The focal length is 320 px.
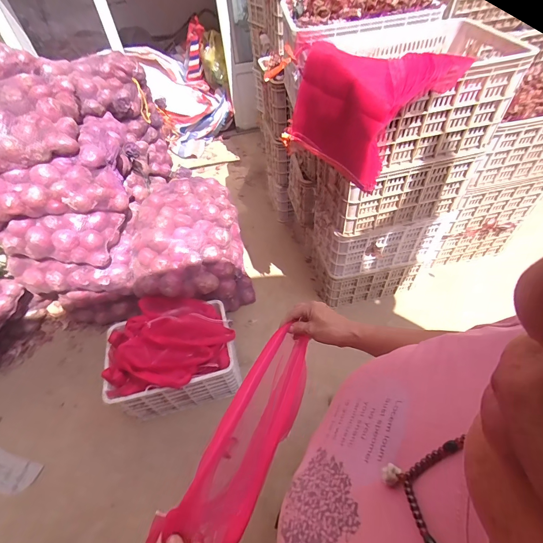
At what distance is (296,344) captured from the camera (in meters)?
0.605

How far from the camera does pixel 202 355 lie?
1.271 metres

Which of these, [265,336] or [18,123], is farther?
[265,336]

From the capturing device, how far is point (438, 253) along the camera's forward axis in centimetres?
164.1

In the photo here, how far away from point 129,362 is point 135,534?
0.598 meters

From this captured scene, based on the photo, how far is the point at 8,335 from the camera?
5.283 feet

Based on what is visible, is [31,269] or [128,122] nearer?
[31,269]

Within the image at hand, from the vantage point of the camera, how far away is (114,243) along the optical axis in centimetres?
143.6

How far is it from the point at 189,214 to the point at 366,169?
86.9 centimetres

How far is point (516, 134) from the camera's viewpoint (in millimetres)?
1135

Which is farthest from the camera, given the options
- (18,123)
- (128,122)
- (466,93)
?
(128,122)

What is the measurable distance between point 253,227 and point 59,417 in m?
1.354

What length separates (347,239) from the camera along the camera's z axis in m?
1.266

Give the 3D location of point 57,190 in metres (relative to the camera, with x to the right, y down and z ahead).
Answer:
(-0.808, -0.308, 1.219)

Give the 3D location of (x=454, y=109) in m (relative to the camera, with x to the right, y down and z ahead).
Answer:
(0.517, -0.458, 0.911)

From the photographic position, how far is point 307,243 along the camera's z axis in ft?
5.810

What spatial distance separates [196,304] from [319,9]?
116.1cm

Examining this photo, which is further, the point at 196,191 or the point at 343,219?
the point at 196,191

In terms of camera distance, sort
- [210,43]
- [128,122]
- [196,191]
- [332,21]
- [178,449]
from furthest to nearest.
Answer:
[210,43] → [128,122] → [196,191] → [178,449] → [332,21]

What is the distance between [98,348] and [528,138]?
2.068 m

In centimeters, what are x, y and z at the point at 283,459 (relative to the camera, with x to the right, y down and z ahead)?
(4.7, 76.1, 130.2)

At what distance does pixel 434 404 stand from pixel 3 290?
1805 millimetres

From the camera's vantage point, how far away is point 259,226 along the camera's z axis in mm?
1977
